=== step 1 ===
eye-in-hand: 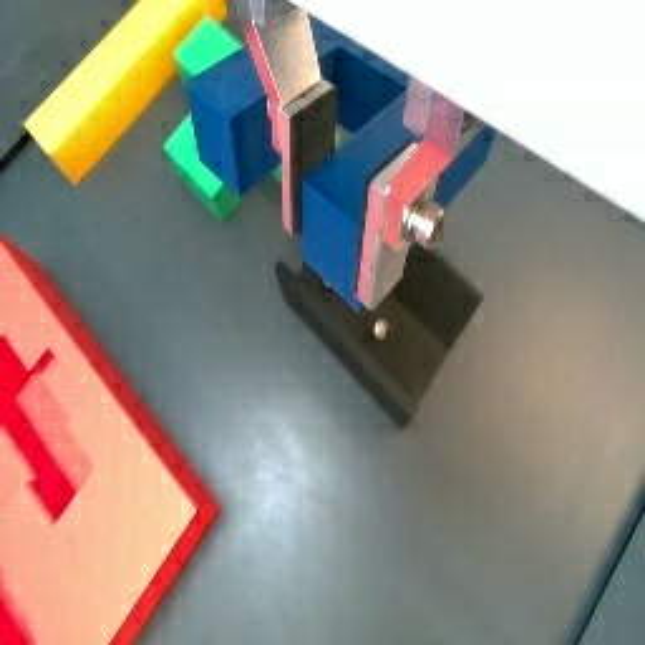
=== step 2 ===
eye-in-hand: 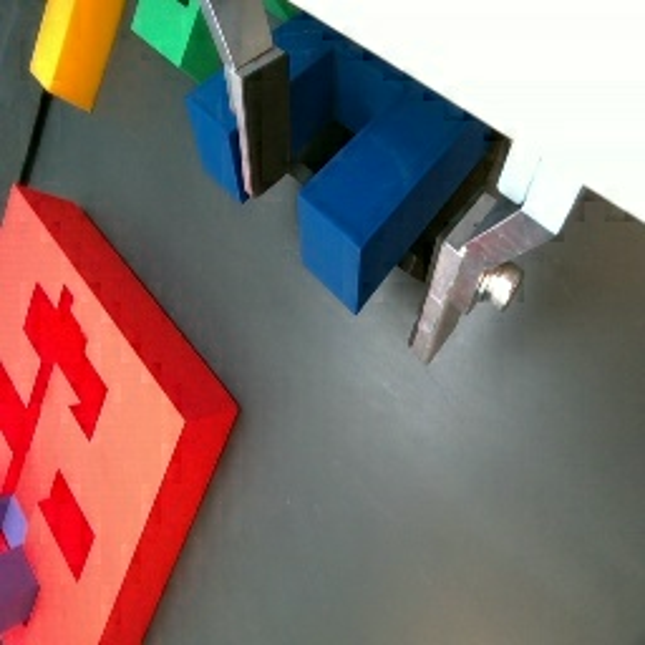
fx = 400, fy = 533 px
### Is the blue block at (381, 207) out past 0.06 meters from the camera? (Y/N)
Y

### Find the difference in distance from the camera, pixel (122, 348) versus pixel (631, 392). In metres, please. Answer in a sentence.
Subtracting the depth of pixel (631, 392) from that of pixel (122, 348) gives 0.076 meters.

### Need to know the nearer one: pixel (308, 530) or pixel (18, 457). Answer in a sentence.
Between pixel (308, 530) and pixel (18, 457), the lens is nearest to pixel (308, 530).

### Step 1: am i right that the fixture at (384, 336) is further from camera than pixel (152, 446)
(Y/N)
Y

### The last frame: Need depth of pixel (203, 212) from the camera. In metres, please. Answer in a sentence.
From where the picture was taken, pixel (203, 212) is about 0.292 meters away.

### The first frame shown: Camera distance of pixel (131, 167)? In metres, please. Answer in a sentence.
The camera sees pixel (131, 167) at a depth of 0.361 meters.

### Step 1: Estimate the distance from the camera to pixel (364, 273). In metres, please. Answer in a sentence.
Pixel (364, 273) is at a depth of 0.135 meters.

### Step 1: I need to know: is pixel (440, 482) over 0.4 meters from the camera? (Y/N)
N

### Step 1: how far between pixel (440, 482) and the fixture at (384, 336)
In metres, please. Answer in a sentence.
A string stretched from pixel (440, 482) to the fixture at (384, 336) would measure 0.088 meters.

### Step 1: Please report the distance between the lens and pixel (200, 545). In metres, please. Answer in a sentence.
The picture puts pixel (200, 545) at a depth of 0.281 meters.

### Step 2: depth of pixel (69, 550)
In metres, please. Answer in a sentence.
Pixel (69, 550) is at a depth of 0.280 meters.

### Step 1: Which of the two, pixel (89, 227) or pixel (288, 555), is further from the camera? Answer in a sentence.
From the camera's viewpoint, the farther of pixel (89, 227) and pixel (288, 555) is pixel (89, 227).

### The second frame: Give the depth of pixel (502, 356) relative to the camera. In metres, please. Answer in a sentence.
The camera is separated from pixel (502, 356) by 0.198 meters.

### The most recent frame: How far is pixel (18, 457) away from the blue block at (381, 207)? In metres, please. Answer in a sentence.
The segment joining pixel (18, 457) and the blue block at (381, 207) has a length of 0.333 meters.

